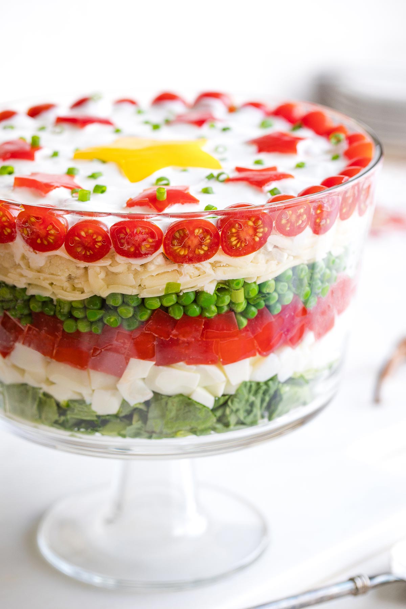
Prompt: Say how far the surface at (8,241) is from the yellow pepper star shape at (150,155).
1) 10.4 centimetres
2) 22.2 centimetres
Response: 1

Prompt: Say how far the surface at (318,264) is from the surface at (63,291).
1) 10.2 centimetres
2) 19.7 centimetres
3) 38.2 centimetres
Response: 1

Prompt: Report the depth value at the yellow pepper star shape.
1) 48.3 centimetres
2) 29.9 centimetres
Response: 1

